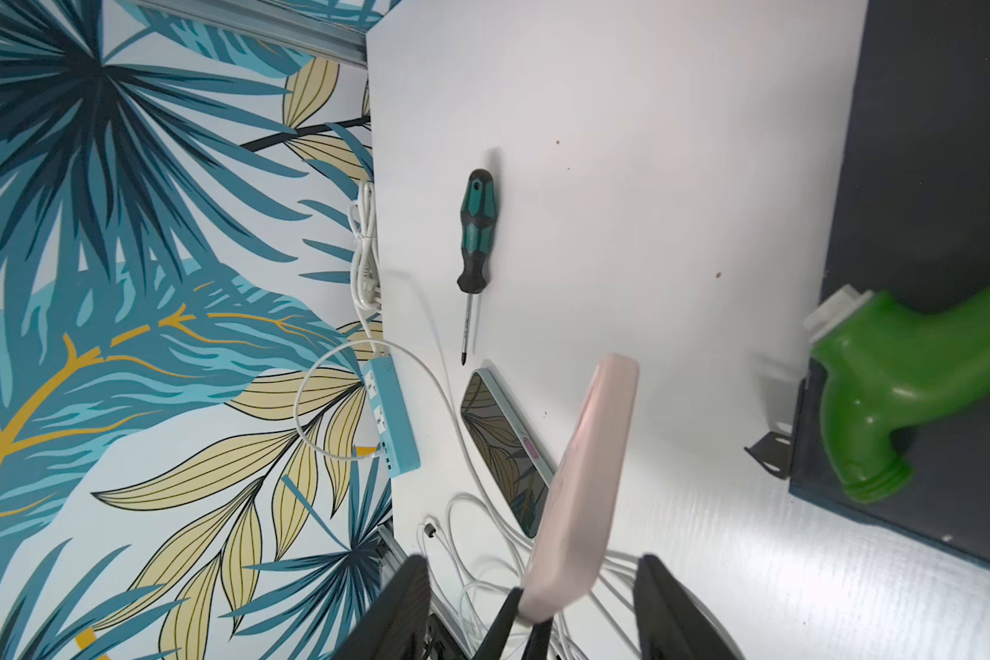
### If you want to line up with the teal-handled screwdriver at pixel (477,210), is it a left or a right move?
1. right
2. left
2. left

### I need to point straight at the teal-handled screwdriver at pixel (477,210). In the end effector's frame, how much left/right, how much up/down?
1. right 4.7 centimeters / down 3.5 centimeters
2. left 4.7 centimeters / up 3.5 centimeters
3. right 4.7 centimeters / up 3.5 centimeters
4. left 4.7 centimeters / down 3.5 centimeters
2. left 4.7 centimeters / up 3.5 centimeters

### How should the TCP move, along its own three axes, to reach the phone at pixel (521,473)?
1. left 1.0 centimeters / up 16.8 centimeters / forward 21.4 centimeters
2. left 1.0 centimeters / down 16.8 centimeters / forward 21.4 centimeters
2. left 1.0 centimeters / down 16.8 centimeters / forward 21.4 centimeters

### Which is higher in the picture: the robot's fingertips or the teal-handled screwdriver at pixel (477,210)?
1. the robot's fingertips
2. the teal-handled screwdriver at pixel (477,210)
2. the teal-handled screwdriver at pixel (477,210)

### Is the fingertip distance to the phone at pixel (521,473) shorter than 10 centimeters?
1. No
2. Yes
1. No

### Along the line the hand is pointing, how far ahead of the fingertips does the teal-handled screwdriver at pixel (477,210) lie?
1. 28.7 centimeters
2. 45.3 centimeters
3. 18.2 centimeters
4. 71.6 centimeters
1. 28.7 centimeters

